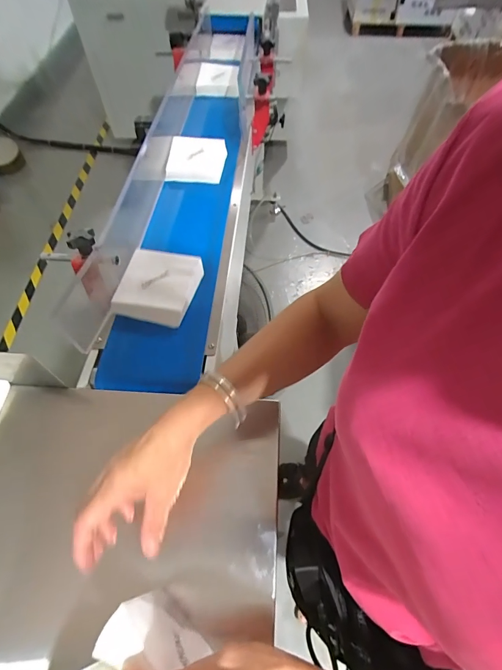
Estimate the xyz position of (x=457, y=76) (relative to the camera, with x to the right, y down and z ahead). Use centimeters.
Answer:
(96.6, -120.5, 163.8)

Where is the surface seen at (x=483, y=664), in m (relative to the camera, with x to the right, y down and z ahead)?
(0.114, 0.161, 0.171)

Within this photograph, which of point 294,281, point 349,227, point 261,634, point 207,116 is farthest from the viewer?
point 349,227

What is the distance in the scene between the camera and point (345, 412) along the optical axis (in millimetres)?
244

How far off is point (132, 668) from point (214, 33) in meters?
1.418

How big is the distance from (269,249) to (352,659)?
5.460 feet

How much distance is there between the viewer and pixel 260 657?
0.236m

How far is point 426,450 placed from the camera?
0.196 m

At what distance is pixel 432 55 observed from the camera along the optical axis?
157.6 cm

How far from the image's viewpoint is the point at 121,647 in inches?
10.37

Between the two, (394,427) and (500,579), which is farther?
(394,427)

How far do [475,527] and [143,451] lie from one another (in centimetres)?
25.6

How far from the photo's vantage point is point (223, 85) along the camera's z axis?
97.5cm

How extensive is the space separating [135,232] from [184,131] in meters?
0.347

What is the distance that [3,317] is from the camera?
185.9cm

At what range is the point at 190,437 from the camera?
0.341 m

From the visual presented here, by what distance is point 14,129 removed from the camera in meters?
2.035

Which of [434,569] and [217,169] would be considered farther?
[217,169]

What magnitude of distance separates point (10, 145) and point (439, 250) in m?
2.569

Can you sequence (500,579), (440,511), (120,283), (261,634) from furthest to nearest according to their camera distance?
(120,283) → (261,634) → (440,511) → (500,579)

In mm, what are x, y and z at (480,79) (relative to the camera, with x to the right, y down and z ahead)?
(1082, -1203, 1654)

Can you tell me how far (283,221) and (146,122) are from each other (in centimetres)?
103.6

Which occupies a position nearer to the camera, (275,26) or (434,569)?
(434,569)
